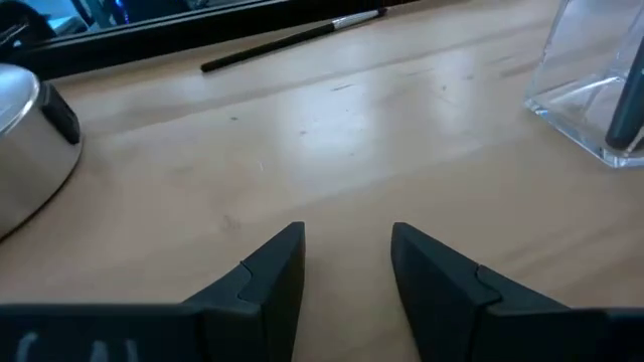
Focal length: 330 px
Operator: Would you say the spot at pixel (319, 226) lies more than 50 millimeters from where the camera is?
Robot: Yes.
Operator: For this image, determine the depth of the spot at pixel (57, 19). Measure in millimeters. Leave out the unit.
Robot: 248
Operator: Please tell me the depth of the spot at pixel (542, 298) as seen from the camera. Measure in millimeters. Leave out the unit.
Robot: 62
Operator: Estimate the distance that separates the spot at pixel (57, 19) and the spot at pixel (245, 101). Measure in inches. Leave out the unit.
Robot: 7.5
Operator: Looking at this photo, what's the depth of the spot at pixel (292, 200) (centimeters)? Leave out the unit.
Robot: 12.6
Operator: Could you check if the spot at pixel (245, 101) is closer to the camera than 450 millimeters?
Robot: Yes.
